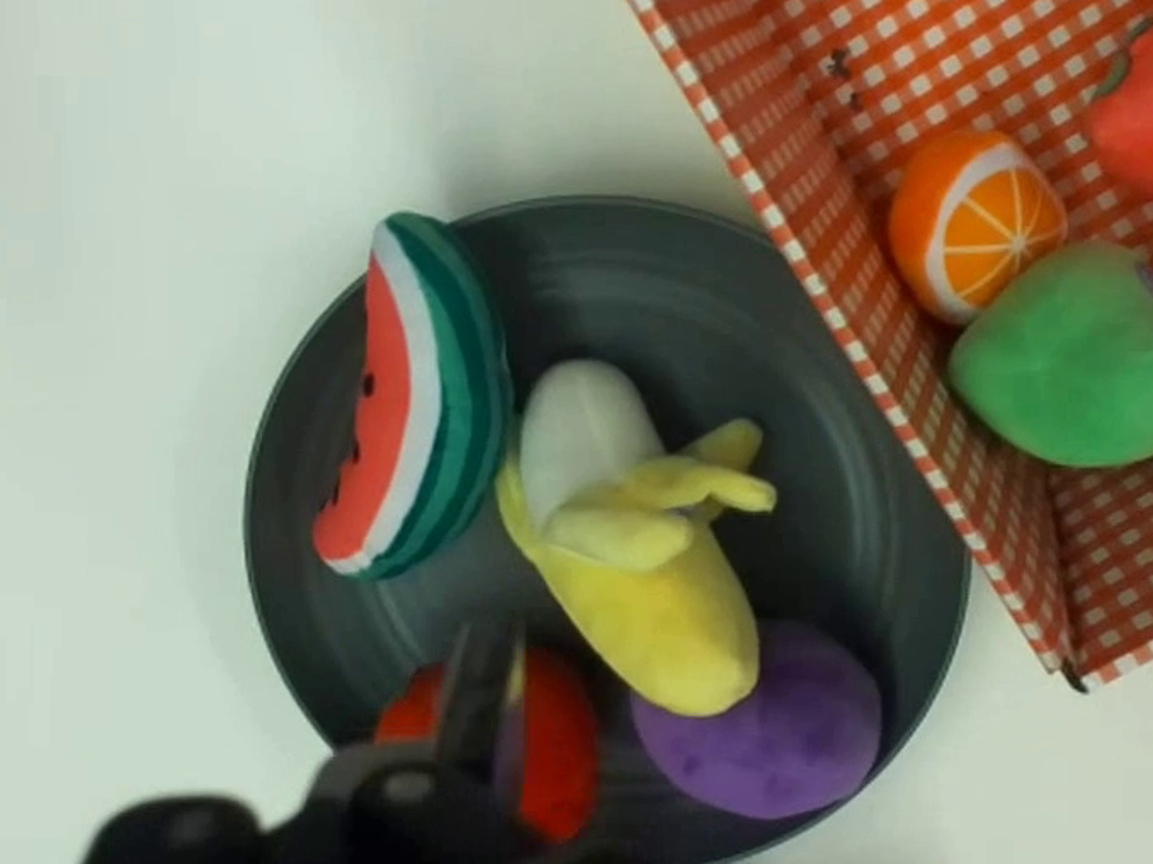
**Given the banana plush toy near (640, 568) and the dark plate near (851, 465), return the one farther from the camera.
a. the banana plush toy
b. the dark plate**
b. the dark plate

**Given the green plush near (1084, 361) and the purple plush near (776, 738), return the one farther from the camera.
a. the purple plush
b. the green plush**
a. the purple plush

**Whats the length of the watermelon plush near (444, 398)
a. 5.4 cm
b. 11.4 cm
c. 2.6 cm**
b. 11.4 cm

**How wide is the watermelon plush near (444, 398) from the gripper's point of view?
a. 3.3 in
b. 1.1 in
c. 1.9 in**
c. 1.9 in

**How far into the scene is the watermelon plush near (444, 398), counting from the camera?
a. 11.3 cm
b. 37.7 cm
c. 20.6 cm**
b. 37.7 cm

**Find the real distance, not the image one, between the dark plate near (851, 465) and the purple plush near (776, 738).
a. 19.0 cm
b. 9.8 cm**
b. 9.8 cm

